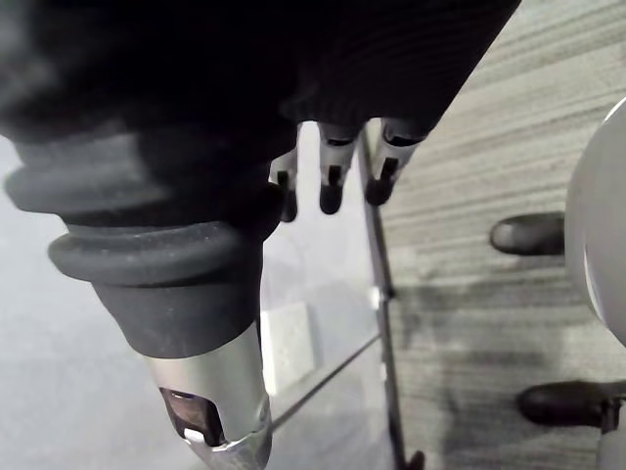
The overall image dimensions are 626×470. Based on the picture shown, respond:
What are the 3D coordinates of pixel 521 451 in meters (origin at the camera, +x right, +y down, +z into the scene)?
(0.383, 0.366, 0.525)

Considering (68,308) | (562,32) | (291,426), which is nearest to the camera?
(68,308)

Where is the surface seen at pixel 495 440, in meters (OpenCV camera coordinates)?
(0.350, 0.360, 0.550)

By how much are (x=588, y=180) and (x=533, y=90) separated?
431 mm

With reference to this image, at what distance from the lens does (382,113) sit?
8.2 cm

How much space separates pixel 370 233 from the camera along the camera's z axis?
2.151ft

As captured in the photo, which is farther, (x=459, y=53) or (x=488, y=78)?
(x=488, y=78)

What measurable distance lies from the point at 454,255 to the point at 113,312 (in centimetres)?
60.7

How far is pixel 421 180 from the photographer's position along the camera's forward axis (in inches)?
23.84

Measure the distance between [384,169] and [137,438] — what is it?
0.248 meters

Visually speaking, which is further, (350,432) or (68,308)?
(350,432)

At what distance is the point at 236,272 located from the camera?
0.227 ft

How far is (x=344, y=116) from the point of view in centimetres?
7.9

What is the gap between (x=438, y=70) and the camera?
70 millimetres

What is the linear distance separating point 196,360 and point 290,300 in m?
0.317

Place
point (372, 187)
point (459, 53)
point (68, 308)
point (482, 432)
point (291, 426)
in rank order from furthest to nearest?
point (482, 432)
point (291, 426)
point (68, 308)
point (372, 187)
point (459, 53)

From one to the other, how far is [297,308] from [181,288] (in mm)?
346

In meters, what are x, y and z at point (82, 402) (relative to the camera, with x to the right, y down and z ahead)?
(-0.144, 0.100, 0.189)

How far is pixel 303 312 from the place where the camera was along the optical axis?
413mm

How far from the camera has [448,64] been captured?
68 mm

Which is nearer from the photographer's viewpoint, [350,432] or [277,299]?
[277,299]

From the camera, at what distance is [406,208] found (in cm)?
62.2

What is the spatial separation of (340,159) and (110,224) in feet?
0.364
